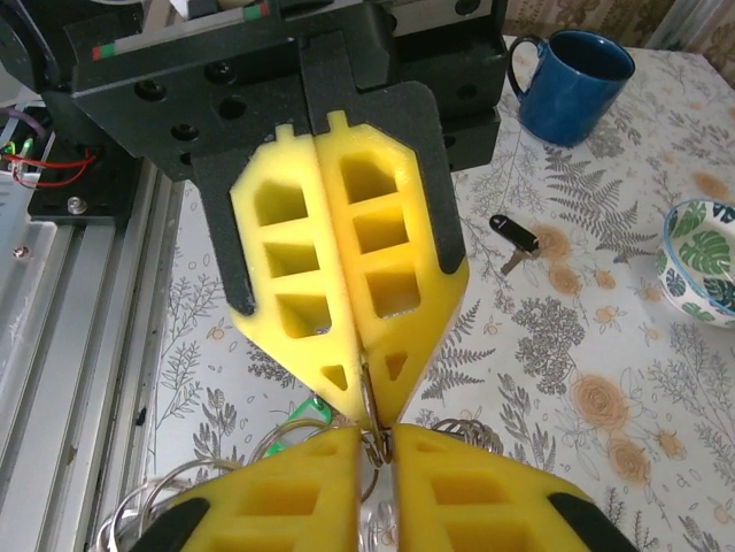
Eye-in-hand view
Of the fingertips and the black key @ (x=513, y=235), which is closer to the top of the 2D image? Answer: the black key @ (x=513, y=235)
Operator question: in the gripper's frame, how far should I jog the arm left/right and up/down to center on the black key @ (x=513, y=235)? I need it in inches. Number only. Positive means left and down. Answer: (-5.1, 2.5)
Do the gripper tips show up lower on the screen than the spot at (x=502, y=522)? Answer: no
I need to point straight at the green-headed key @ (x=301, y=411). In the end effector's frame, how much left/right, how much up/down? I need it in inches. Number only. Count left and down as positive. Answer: (1.8, 5.1)
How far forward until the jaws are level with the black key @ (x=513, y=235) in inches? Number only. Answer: 12.1
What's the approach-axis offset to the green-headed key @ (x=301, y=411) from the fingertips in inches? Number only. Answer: 6.2
